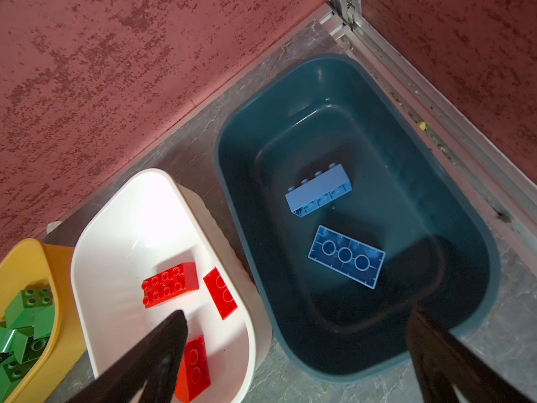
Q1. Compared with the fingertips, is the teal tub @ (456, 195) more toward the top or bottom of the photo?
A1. Top.

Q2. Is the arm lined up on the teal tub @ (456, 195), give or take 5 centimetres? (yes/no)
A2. No.

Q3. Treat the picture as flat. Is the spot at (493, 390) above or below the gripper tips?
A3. Below.

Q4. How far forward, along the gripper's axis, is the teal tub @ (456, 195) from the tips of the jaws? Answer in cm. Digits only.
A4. 7.6

